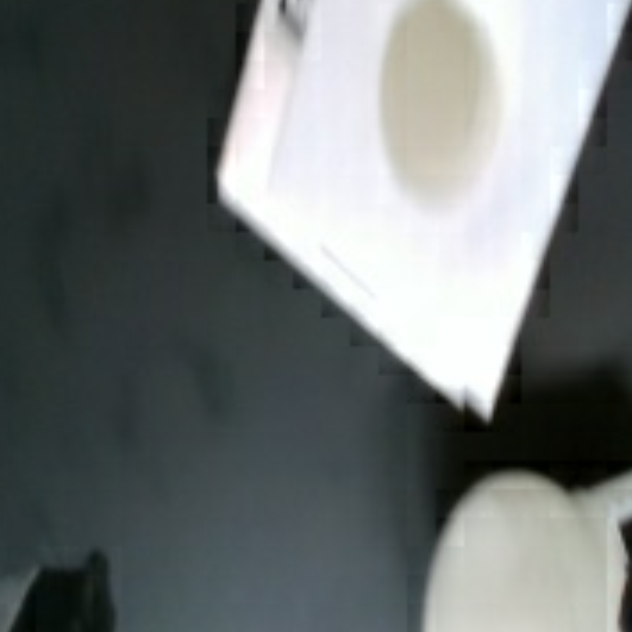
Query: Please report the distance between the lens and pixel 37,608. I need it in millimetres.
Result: 74 mm
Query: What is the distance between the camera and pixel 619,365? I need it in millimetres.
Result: 187 mm
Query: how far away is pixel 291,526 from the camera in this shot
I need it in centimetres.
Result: 19.8 cm
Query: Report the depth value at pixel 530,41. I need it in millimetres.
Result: 109 mm
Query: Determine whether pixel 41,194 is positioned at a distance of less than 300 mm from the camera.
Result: yes
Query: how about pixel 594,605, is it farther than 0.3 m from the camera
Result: no
